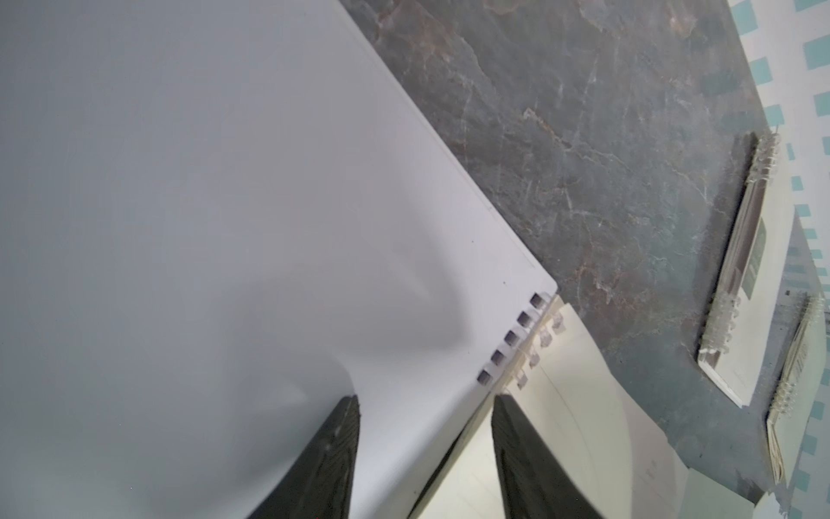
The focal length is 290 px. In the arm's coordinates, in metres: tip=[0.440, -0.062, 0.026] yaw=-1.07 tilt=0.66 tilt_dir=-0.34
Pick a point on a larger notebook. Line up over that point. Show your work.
Larger notebook: pixel (260, 254)
Spot straight below the gripper: (401, 397)
Offset right in the picture ≈ -0.043 m
Offset up in the picture ≈ 0.051 m
Picture right, in the arm's axes = (cos(yaw), sin(yaw)) = (cos(-1.07), sin(-1.07)) = (0.480, -0.877)
Picture up, in the arm's axes = (-sin(yaw), cos(yaw)) = (0.877, 0.480)
Move = offset right · picture right + offset up · picture up = -0.043 · (0.480, -0.877) + 0.051 · (0.877, 0.480) = (0.024, 0.062) m
Goal = tip + move = (0.440, -0.062) + (0.024, 0.062) = (0.464, 0.000) m
Distance to move = √(0.024² + 0.062²) = 0.066 m
Lined up before the move (within 0.02 m)? 0.066 ≥ 0.02, so no
